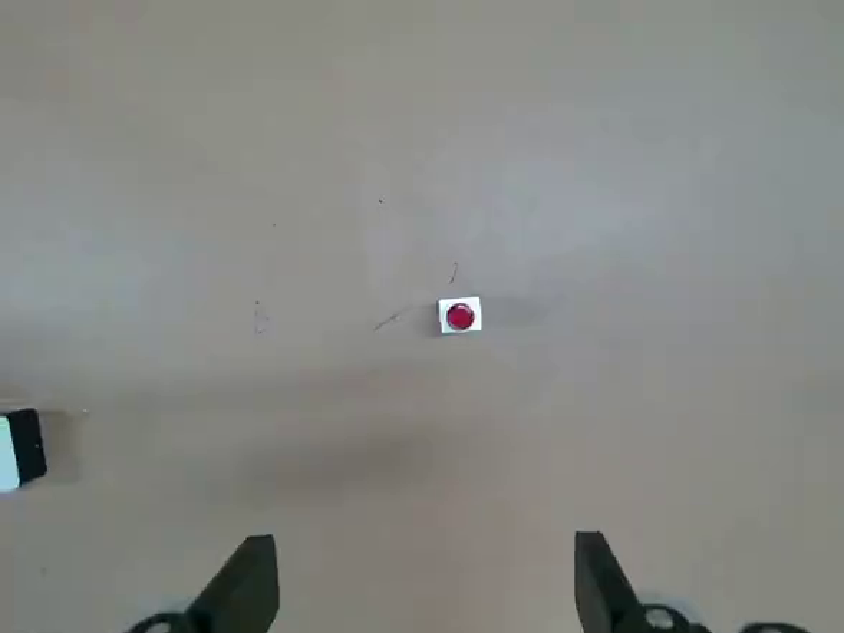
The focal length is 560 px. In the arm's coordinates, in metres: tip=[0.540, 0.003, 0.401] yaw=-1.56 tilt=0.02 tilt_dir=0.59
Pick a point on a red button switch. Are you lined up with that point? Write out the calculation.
Red button switch: at (461, 316)
Where the gripper would land: (459, 363)
Gap right in the image ≈ 0.003 m
Gap up in the image ≈ 0.049 m
Image right, in the arm's axes = (cos(yaw), sin(yaw)) = (cos(-1.56), sin(-1.56)) = (0.011, -1.000)
Image up, in the arm's axes = (-sin(yaw), cos(yaw)) = (1.000, 0.011)
Move = gap right × image right + gap up × image up = 0.003 × (0.011, -1.000) + 0.049 × (1.000, 0.011) = (0.049, -0.002) m
Target = tip + move = (0.540, 0.003) + (0.049, -0.002) = (0.589, 0.001) m
Length of the move = √(0.049² + (-0.002)²) = 0.049 m
Lined up (within 0.02 m)? 0.049 ≥ 0.02, so no
